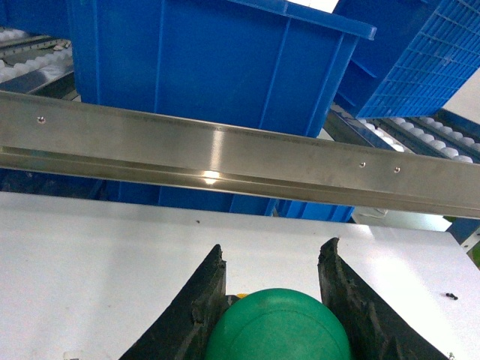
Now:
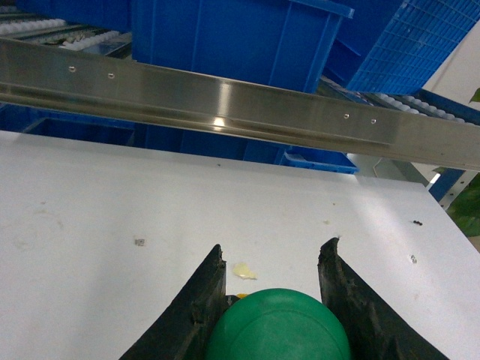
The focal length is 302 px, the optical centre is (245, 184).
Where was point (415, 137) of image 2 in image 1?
[448, 186]
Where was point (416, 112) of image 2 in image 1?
[443, 145]
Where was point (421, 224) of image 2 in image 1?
[455, 298]
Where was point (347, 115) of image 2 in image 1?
[363, 164]
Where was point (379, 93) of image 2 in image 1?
[395, 117]
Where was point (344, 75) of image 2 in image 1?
[355, 99]
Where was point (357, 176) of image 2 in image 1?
[371, 227]
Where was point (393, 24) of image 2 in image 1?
[418, 40]
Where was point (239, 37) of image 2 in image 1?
[219, 65]
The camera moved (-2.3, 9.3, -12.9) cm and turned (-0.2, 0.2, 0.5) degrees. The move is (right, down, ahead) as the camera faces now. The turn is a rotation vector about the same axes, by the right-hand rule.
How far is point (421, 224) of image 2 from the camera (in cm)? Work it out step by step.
Same point in image 1: (455, 298)
Lens distortion: small
With the camera's turn undone = (455, 298) rotated by (0.2, -0.2, -0.5) degrees = (454, 295)
Disparity in y = 295 - 224 = 71 px
Pixels from centre = 295 - 184 = 111 px
Depth = (focal length · move down - pixels from centre · move ahead) / disparity = (302 · 9.3 - 111 · (-12.9)) / 71 = (2808.6 - (-1431.9)) / 71 = 4240.5 / 71 = 59.7 cm
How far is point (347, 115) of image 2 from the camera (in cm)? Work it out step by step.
Same point in image 1: (363, 164)
Lens distortion: small
With the camera's turn undone = (363, 164) rotated by (0.2, -0.2, -0.5) degrees = (362, 162)
Disparity in y = 162 - 115 = 47 px
Pixels from centre = 162 - 184 = -22 px
Depth = (focal length · move down - pixels from centre · move ahead) / disparity = (302 · 9.3 - (-22) · (-12.9)) / 47 = (2808.6 - 283.8) / 47 = 2524.8 / 47 = 53.7 cm
